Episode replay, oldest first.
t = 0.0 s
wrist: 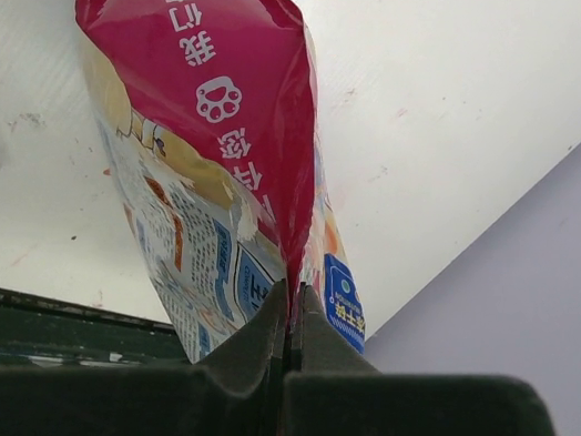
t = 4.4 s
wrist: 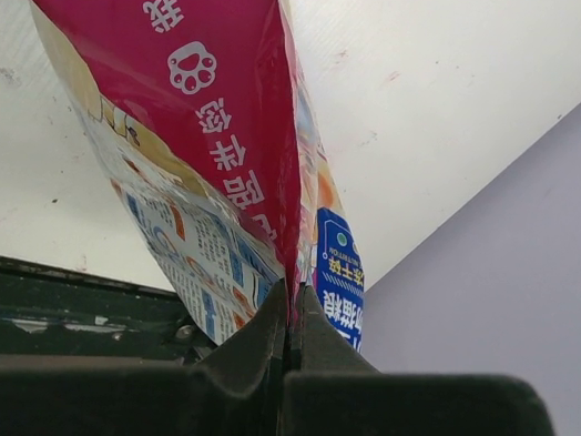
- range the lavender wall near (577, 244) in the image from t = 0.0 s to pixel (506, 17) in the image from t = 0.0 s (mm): 443
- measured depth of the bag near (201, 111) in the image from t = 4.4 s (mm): 175
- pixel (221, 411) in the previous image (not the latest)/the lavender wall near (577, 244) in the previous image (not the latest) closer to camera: pixel (221, 411) in the previous image (not the latest)
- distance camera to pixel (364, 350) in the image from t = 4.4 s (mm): 880
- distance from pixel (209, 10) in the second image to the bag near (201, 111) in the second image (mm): 39
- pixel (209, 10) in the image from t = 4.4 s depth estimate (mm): 174
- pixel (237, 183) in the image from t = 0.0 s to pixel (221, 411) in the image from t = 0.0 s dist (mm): 122
